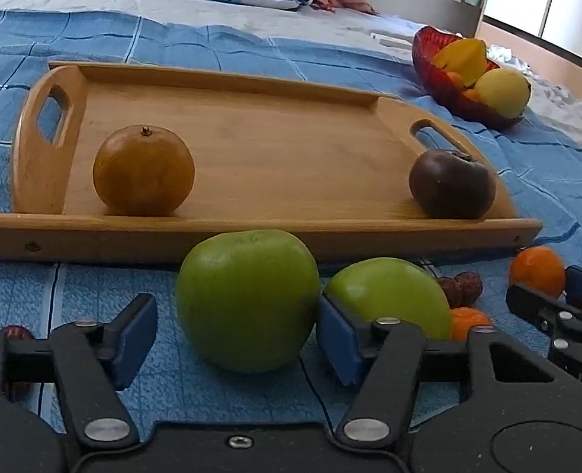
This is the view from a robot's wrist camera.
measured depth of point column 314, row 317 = 16.0cm
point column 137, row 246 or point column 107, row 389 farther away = point column 137, row 246
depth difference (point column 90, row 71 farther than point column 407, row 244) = 9.6cm
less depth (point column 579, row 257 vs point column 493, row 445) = point column 493, row 445
